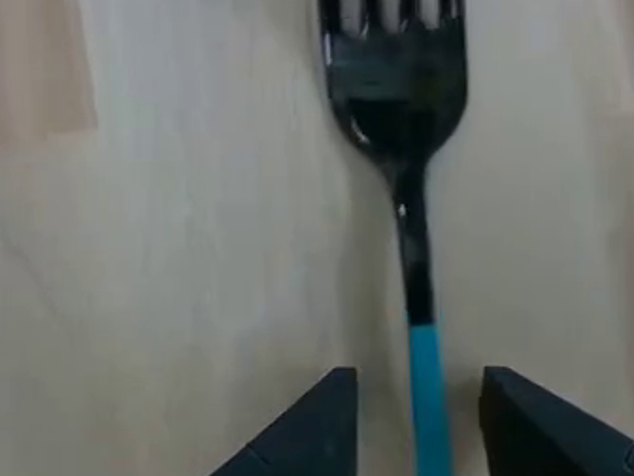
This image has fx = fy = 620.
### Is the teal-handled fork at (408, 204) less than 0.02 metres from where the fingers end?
no

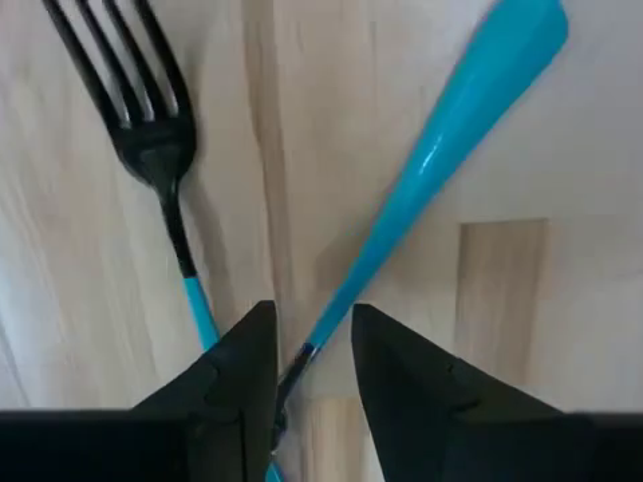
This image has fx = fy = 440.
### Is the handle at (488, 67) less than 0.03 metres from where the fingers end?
no

